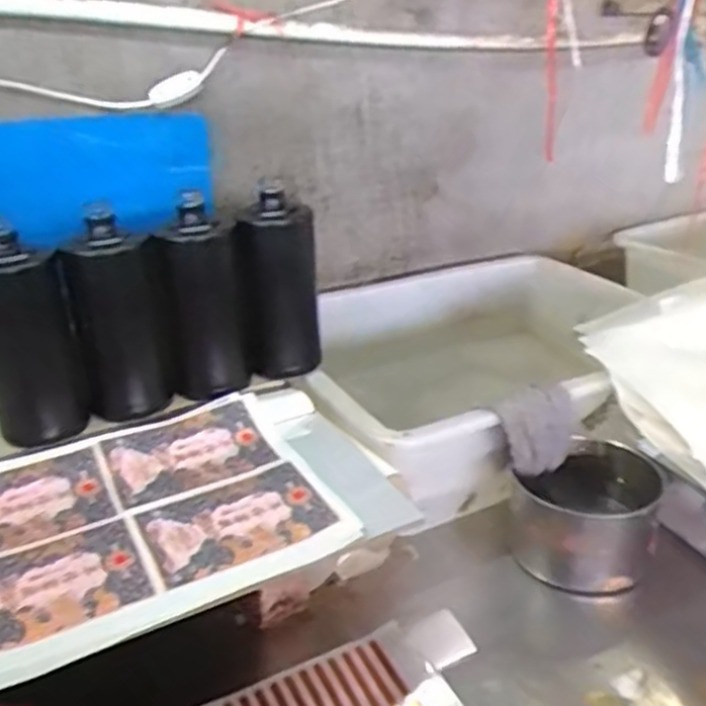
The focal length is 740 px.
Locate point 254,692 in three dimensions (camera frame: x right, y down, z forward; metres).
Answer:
(-0.077, 0.264, 0.578)

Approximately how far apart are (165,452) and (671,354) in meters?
0.519

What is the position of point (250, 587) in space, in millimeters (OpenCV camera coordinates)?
(-72, 163, 519)

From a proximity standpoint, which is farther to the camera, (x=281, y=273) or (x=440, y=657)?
(x=281, y=273)

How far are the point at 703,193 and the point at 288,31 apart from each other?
0.624 metres

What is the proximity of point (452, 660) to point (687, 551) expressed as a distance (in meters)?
0.276

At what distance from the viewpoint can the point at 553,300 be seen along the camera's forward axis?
3.363ft

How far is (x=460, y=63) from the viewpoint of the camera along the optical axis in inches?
36.93

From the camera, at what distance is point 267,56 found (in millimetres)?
805

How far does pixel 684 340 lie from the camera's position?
0.792 meters

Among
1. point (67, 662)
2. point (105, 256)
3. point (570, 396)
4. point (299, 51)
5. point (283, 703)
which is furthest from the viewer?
point (299, 51)

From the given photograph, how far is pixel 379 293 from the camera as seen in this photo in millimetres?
977

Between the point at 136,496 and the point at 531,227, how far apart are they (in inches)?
28.96

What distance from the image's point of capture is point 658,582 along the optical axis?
0.690 metres

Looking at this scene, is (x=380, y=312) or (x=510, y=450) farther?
(x=380, y=312)

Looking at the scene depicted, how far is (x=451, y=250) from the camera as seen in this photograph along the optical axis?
1.063 metres

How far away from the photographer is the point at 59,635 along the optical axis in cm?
48.0

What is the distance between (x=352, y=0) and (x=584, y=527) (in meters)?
0.612

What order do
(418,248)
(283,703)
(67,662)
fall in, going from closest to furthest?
(67,662), (283,703), (418,248)

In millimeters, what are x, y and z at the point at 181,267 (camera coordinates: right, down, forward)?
(-166, -83, 718)

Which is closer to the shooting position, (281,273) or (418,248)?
(281,273)

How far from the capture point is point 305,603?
0.664 m

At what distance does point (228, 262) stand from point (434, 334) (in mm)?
377
